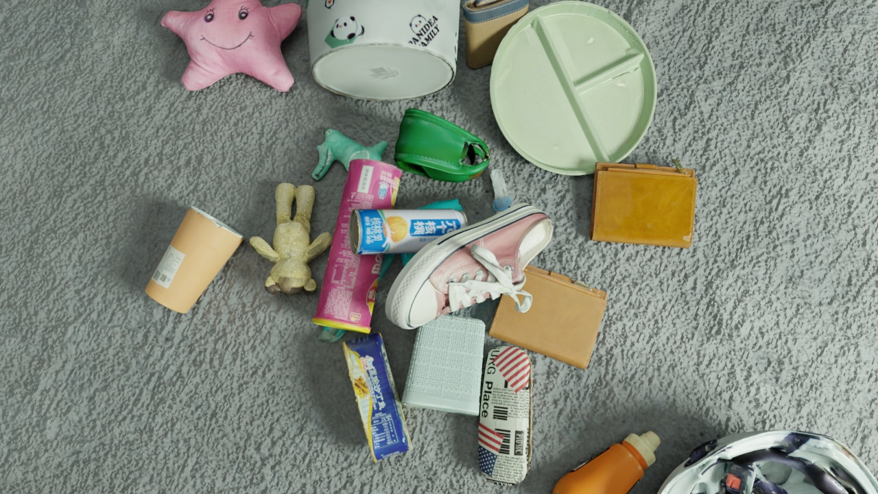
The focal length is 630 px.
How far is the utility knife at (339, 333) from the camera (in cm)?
82.2
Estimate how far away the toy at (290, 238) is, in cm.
81.9
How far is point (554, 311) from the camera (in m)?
0.788
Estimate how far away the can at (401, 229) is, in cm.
74.6
